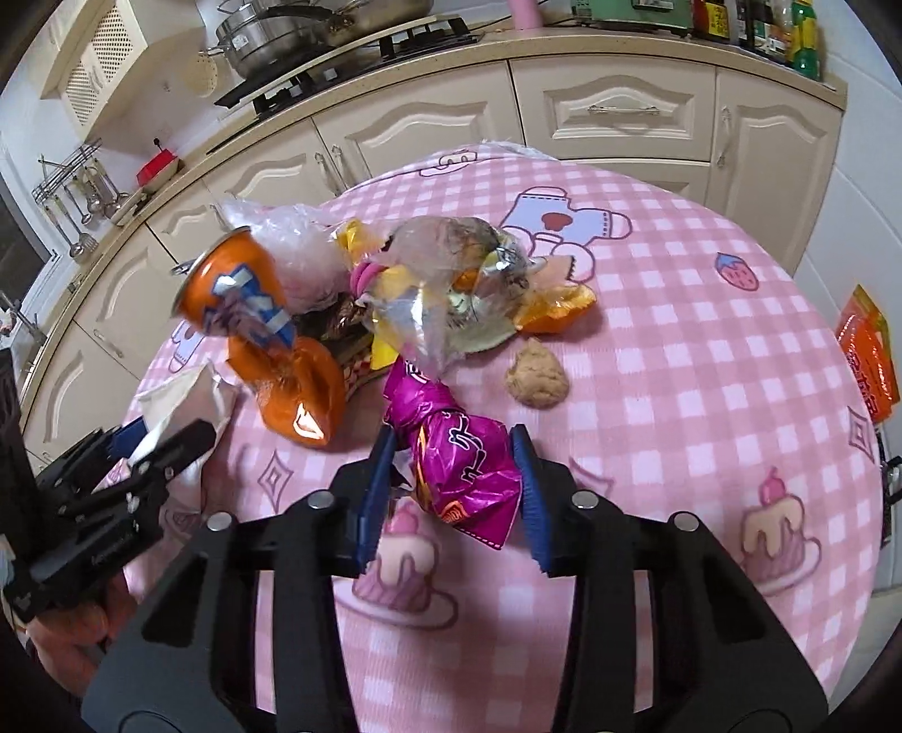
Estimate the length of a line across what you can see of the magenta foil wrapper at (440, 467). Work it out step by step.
Physical size ≈ 3.4 cm
Edges: (419, 503), (472, 415)
Apparent size = sqrt((472 - 419)^2 + (503 - 415)^2) = 103 px
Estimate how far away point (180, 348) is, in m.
0.257
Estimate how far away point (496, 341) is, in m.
0.156
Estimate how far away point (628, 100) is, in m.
0.460
